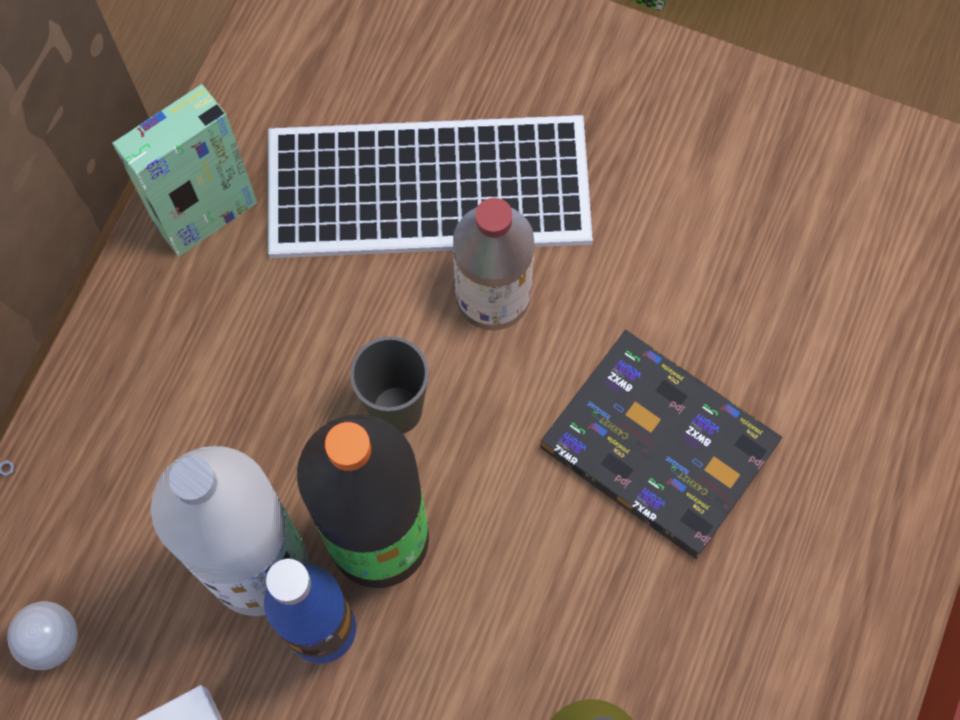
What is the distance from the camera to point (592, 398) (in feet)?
4.351

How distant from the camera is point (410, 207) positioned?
1395 millimetres

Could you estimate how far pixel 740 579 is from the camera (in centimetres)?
129.9

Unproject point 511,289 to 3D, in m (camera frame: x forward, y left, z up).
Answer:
(1.286, -0.027, 0.061)

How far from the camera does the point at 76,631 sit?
1.259m

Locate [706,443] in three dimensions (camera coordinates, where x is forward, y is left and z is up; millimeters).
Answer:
(1312, -199, -73)

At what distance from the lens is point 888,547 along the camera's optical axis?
1.307 meters

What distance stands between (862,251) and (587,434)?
322 mm

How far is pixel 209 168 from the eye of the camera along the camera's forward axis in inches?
51.28

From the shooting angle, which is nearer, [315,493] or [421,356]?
[315,493]

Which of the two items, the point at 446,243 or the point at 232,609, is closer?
the point at 232,609

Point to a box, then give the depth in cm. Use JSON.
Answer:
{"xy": [660, 443], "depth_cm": 131.3}

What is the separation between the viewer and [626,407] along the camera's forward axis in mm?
1323

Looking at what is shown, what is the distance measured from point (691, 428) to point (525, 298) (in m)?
0.187

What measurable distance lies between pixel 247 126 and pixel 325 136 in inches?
3.23

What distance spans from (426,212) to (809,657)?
52.6cm

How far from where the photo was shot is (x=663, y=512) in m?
1.293
